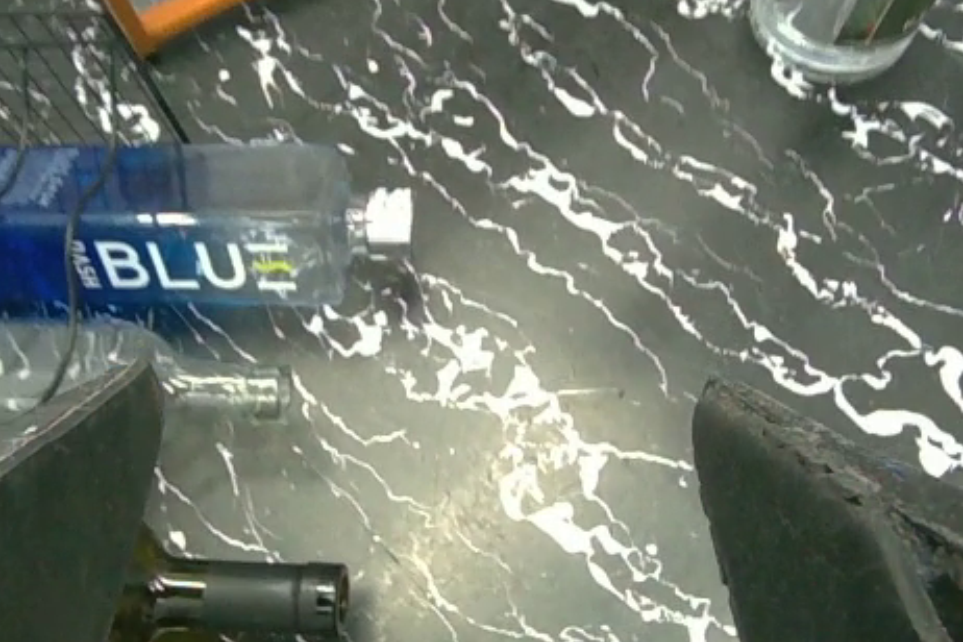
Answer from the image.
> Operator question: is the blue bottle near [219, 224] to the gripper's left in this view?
yes
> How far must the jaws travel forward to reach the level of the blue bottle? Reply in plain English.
Still 7.7 in.
